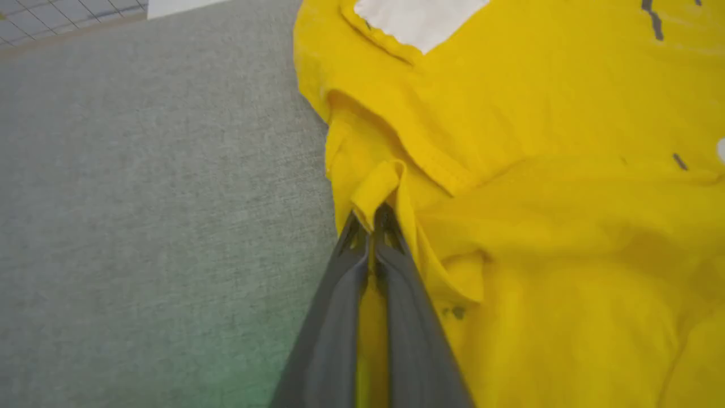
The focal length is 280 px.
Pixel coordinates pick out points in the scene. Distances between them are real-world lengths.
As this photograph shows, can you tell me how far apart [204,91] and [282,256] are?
0.09m

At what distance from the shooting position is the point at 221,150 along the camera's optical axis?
0.395 ft

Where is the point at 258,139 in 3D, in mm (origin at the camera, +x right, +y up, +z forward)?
(-45, 24, 121)

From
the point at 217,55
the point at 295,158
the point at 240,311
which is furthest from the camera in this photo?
the point at 217,55

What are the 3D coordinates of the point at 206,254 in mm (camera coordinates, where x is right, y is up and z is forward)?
(-58, -23, 103)

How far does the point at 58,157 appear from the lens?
0.12m

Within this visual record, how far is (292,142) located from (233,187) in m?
0.03

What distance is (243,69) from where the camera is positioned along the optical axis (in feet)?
0.46

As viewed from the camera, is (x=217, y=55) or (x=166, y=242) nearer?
(x=166, y=242)

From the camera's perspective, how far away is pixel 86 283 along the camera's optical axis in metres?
0.10

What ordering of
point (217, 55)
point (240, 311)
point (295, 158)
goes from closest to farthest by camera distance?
point (240, 311), point (295, 158), point (217, 55)

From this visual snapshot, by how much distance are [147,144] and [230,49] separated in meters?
0.07

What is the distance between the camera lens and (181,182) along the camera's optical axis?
0.378ft

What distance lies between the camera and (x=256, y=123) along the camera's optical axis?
12.5 centimetres

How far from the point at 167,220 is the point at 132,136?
51 millimetres

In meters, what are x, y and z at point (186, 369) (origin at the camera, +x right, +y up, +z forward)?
(-0.058, -0.059, 0.089)

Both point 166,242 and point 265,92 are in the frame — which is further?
point 265,92

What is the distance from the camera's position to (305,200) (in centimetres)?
10.9

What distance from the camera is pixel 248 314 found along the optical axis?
0.311 feet

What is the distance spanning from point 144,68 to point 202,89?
4.2 centimetres

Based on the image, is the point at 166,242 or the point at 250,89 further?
the point at 250,89

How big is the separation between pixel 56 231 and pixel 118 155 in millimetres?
40

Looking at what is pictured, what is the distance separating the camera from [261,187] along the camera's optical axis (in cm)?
11.2
